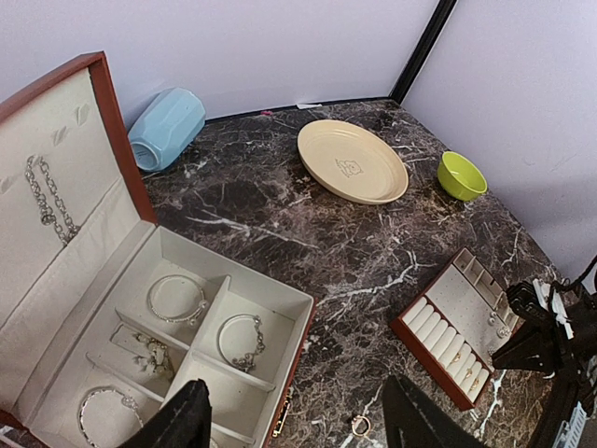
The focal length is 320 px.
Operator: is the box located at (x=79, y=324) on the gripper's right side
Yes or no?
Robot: No
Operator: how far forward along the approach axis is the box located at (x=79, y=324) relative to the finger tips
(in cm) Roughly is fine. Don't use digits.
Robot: Ten centimetres
